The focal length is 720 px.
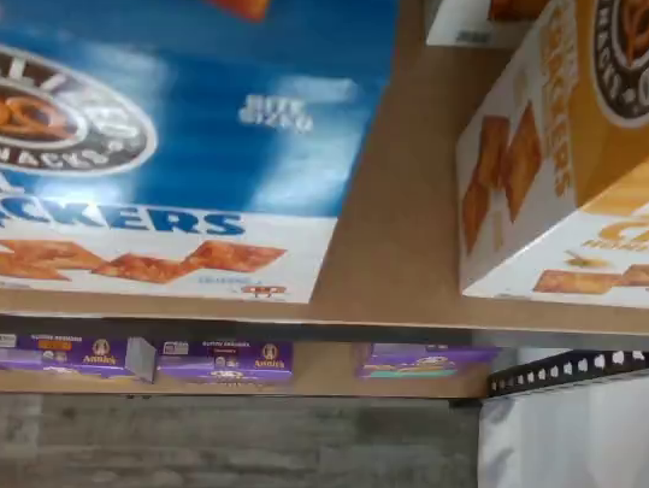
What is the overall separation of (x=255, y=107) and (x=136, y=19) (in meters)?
0.026

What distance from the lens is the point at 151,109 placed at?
5.39 inches

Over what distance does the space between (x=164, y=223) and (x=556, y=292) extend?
0.560ft

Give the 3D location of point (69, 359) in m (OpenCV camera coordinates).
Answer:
(-0.259, 0.117, 0.748)

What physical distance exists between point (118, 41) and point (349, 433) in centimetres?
94.7

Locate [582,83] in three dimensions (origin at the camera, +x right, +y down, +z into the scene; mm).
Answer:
(70, -43, 196)

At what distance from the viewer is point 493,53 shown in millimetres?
356

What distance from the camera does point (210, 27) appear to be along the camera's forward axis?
0.115 meters

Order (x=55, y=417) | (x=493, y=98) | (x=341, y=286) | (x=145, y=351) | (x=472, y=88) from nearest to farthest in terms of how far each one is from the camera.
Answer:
(x=493, y=98), (x=341, y=286), (x=472, y=88), (x=145, y=351), (x=55, y=417)

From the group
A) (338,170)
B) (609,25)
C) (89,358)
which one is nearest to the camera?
(338,170)

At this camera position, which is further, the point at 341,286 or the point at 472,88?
the point at 472,88

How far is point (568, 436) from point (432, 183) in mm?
706

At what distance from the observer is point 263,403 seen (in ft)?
3.335

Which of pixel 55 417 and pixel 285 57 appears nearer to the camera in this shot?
pixel 285 57

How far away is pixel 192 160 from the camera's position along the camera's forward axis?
15.9 cm

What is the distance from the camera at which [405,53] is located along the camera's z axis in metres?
0.355

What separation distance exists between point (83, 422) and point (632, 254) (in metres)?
0.904

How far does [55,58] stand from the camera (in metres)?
0.123

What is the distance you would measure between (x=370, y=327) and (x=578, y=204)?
0.521 feet

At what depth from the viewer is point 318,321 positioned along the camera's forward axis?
1.051ft

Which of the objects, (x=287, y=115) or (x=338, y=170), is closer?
(x=287, y=115)

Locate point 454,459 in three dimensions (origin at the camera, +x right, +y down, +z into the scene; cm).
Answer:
(18.2, 30.1, 101.3)

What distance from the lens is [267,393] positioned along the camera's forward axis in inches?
38.28
